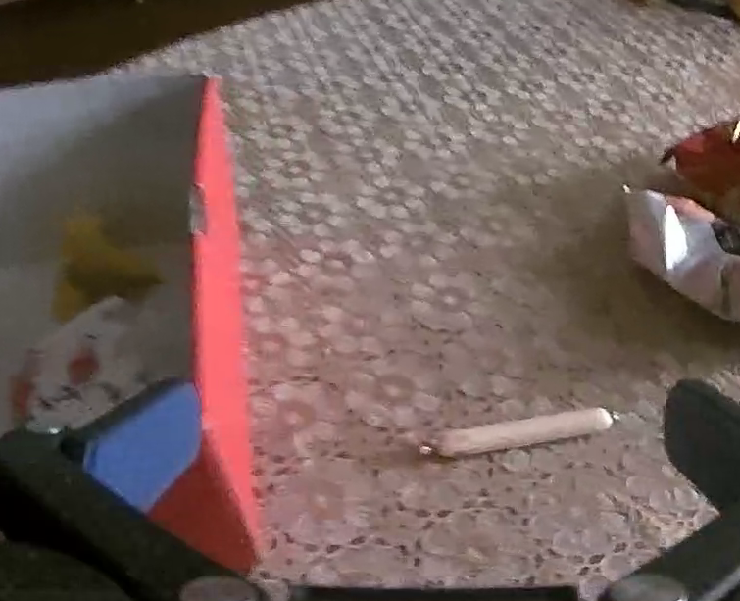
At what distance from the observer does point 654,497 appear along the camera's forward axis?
29.2 centimetres

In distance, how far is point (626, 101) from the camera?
0.515 m

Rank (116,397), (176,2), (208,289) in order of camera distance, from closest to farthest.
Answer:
(208,289)
(116,397)
(176,2)

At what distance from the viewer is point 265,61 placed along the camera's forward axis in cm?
55.3

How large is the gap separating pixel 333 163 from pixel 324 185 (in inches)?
0.99

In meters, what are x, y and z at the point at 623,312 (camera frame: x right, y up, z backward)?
(0.132, -0.008, -0.368)

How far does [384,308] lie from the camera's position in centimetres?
37.5

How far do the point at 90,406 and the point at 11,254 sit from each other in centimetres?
15.2

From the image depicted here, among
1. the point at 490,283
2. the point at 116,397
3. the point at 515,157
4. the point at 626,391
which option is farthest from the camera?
the point at 515,157

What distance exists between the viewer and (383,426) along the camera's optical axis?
32.5 centimetres

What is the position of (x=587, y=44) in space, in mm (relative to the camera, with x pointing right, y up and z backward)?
(183, 215, -574)

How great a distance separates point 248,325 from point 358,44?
30.4 centimetres

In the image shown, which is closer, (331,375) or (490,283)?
(331,375)

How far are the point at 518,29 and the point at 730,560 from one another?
59.7 cm

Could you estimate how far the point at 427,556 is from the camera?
0.281 m

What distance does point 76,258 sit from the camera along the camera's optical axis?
34.8 cm

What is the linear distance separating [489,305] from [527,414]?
0.070m

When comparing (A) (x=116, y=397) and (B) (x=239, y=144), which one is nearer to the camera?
(A) (x=116, y=397)

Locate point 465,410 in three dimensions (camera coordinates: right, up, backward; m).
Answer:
(0.043, -0.050, -0.331)

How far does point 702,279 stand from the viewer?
0.345 meters

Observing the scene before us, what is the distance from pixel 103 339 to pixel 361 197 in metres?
0.187

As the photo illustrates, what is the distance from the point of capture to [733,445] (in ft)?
0.315

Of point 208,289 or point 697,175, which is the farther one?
point 697,175
